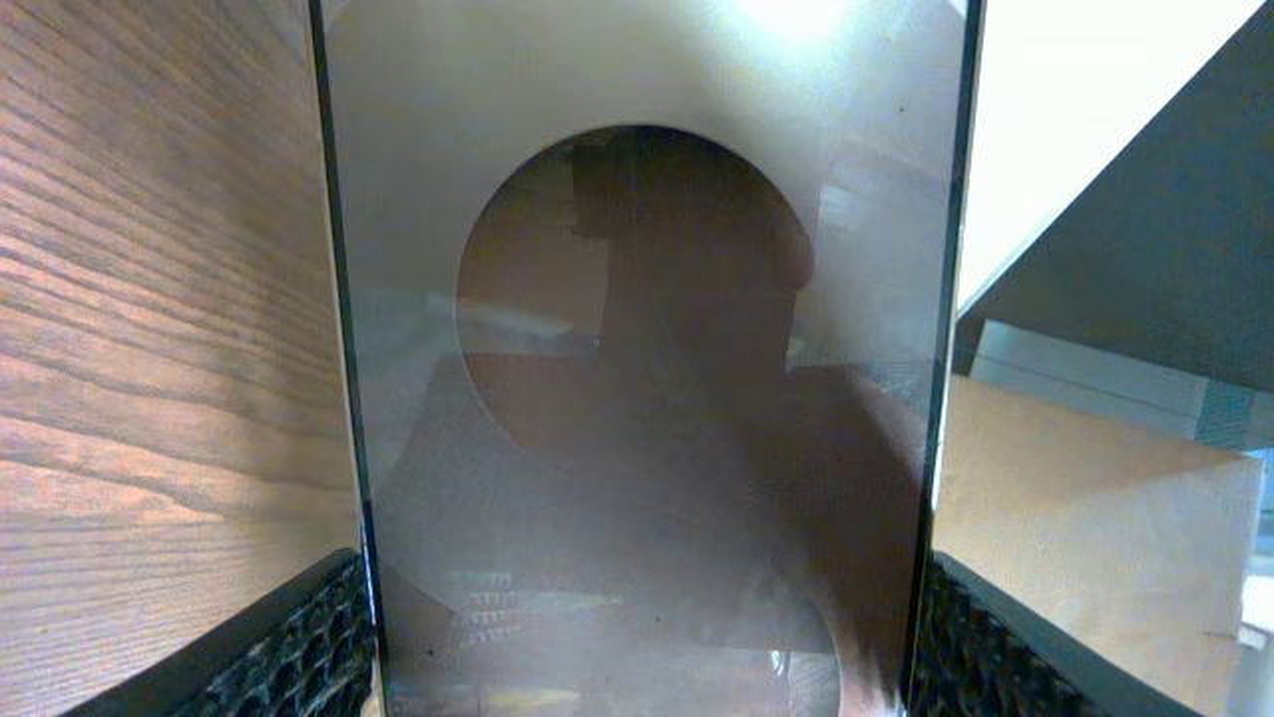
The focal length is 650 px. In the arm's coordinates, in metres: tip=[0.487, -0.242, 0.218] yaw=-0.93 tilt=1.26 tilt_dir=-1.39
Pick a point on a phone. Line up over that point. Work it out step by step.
Phone: pixel (647, 180)
Where the gripper would land: (635, 588)
Gap right in the picture ≈ 0.029 m
Gap up in the picture ≈ 0.049 m
Picture right, in the arm's axes = (cos(yaw), sin(yaw)) = (cos(-0.93), sin(-0.93)) = (0.598, -0.802)
Picture up, in the arm's axes = (-sin(yaw), cos(yaw)) = (0.802, 0.598)
Move = gap right × picture right + gap up × picture up = 0.029 × (0.598, -0.802) + 0.049 × (0.802, 0.598) = (0.057, 0.006) m
Target = tip + move = (0.487, -0.242) + (0.057, 0.006) = (0.544, -0.236) m
Distance to move = √(0.057² + 0.006²) = 0.057 m
Lined up before moving (within 0.02 m)? 0.057 ≥ 0.02, so no
